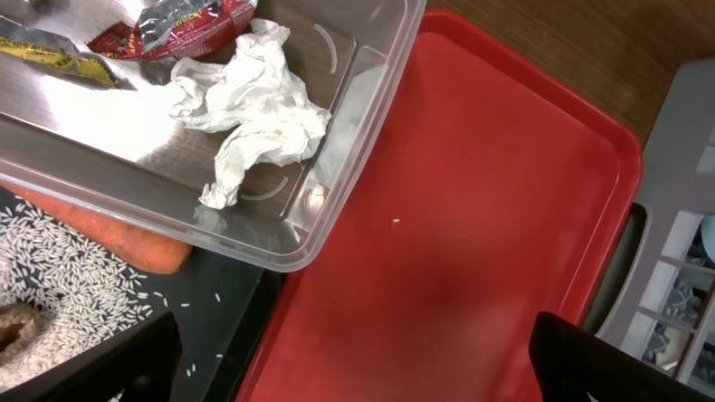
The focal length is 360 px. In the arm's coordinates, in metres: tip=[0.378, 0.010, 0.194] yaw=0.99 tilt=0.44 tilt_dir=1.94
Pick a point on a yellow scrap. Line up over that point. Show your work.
Yellow scrap: at (46, 54)
Spot straight below the gripper: (304, 243)
Offset right in the picture ~ -0.134 m
Offset up in the picture ~ 0.101 m
Picture right, in the arm's axes = (cos(yaw), sin(yaw)) = (cos(0.99), sin(0.99)) = (0.549, 0.836)
Picture up, in the arm's axes = (-sin(yaw), cos(yaw)) = (-0.836, 0.549)
Move = offset right * picture right + offset up * picture up = -0.134 * (0.549, 0.836) + 0.101 * (-0.836, 0.549) = (-0.158, -0.057) m
Goal = tip + move = (0.378, 0.010) + (-0.158, -0.057) = (0.220, -0.047) m
Length of the move = sqrt((-0.158)**2 + (-0.057)**2) = 0.168 m
Lined up to begin with (within 0.02 m)? 0.168 >= 0.02, so no
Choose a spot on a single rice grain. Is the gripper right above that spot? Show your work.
Single rice grain: at (397, 221)
Spot straight below the gripper: (304, 243)
Offset right in the picture ~ 0.092 m
Offset up in the picture ~ -0.005 m (measured in the arm's xy plane; from this camera angle, the point appears above the landing spot)
Picture right, in the arm's axes = (cos(yaw), sin(yaw)) = (cos(0.99), sin(0.99)) = (0.549, 0.836)
Picture up, in the arm's axes = (-sin(yaw), cos(yaw)) = (-0.836, 0.549)
Move = offset right * picture right + offset up * picture up = 0.092 * (0.549, 0.836) + (-0.005) * (-0.836, 0.549) = (0.055, 0.074) m
Goal = tip + move = (0.378, 0.010) + (0.055, 0.074) = (0.433, 0.084) m
Length of the move = sqrt(0.055**2 + 0.074**2) = 0.092 m
Lined up (within 0.02 m)? 0.092 >= 0.02, so no
